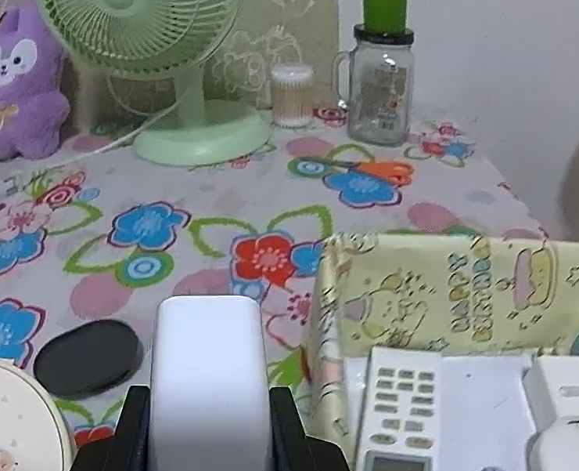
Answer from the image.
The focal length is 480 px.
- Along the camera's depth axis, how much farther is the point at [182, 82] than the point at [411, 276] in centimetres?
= 28.8
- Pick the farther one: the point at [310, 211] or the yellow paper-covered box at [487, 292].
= point at [310, 211]
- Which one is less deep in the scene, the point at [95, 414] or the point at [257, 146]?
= point at [95, 414]
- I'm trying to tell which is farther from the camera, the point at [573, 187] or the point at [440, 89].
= point at [573, 187]
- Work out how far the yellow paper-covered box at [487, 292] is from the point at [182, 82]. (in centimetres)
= 42.9
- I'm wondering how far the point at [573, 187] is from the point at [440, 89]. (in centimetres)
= 35.4
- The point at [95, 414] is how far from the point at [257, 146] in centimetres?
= 38.4
